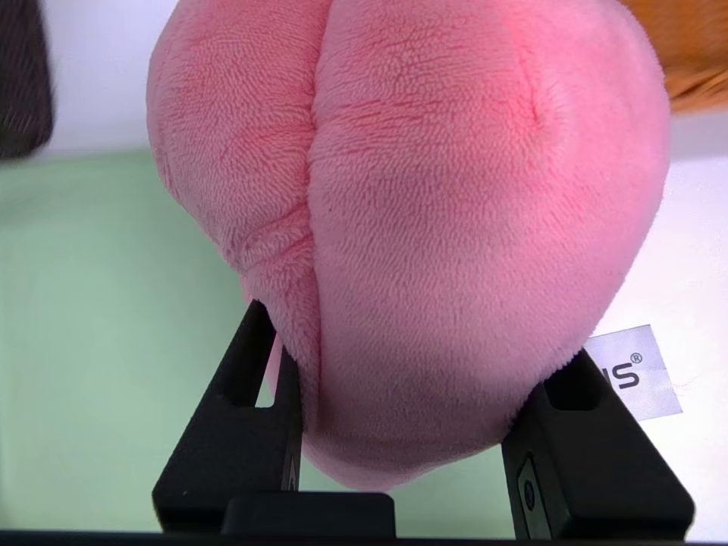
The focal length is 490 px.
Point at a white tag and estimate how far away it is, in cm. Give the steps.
Position in the image: (622, 351)
Edge pixels: (615, 332), (648, 419)
Size in the image = √((648 − 615)² + (419 − 332)²) = 93 px
Physical size ≈ 5.3 cm
Depth = focal length × physical size / size in the image = 490 × 5.3 / 93 = 27.9 cm
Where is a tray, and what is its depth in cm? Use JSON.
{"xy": [107, 302], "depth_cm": 33.7}
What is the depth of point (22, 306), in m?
0.348
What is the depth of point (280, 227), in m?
0.082
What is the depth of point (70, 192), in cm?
34.2
